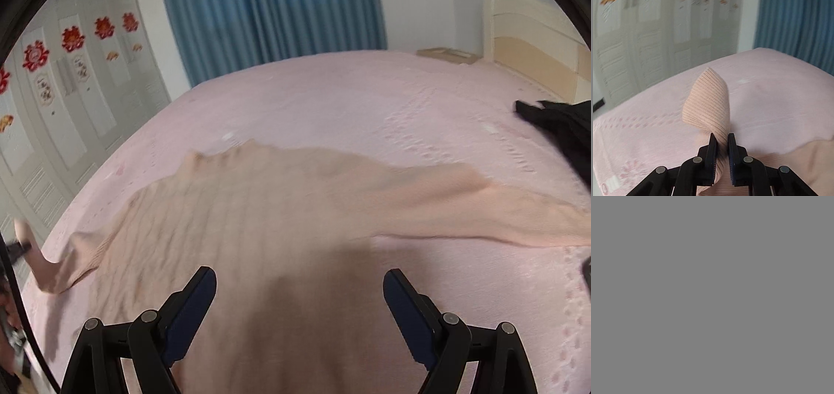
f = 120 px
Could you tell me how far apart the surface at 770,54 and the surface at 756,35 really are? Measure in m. Approx. 1.002 m.
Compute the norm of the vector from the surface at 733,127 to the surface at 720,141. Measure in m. Approx. 0.188 m.
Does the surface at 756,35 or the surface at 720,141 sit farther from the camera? The surface at 756,35.
